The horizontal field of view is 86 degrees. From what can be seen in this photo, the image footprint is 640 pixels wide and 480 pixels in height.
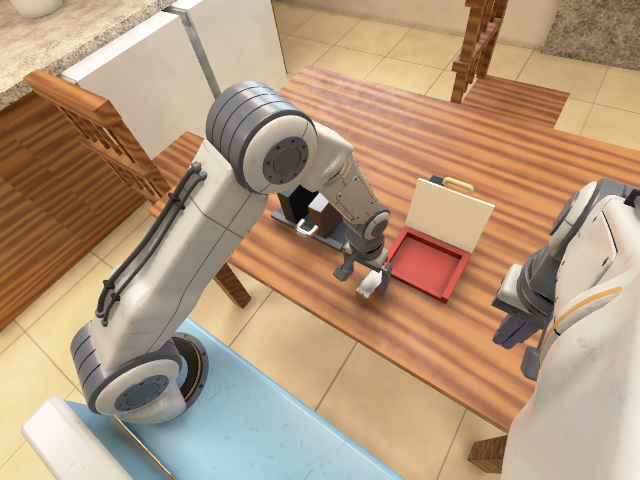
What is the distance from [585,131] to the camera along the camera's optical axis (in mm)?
2073

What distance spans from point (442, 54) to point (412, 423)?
8.699 feet

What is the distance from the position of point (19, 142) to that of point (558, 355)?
6.815 feet

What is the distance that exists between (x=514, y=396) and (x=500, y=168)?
0.638 meters

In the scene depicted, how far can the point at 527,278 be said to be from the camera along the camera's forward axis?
312mm

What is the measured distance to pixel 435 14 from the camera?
9.258 ft

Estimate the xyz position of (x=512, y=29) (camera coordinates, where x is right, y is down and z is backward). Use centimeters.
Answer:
(146.5, -160.2, -259.4)

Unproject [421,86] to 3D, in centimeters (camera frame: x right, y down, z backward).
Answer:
(74.8, -113.1, -251.2)

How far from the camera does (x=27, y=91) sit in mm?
1439

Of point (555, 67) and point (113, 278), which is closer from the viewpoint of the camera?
point (113, 278)

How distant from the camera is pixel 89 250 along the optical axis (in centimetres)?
202.8

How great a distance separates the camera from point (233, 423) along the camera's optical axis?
1.559 ft

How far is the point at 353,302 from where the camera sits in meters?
0.840

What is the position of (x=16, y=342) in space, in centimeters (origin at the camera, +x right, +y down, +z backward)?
(-156.8, 52.9, -176.1)

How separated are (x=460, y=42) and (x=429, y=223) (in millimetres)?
2607

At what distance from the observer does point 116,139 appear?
1185 millimetres

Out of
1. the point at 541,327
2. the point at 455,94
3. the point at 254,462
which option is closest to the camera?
the point at 541,327

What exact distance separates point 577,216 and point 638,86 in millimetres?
2932

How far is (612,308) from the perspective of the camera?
0.090 m

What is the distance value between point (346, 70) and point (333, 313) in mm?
2467

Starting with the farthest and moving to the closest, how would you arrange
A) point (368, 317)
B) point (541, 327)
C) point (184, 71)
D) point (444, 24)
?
point (444, 24) → point (184, 71) → point (368, 317) → point (541, 327)

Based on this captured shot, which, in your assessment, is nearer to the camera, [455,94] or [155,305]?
[155,305]

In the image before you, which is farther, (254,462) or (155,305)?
(254,462)
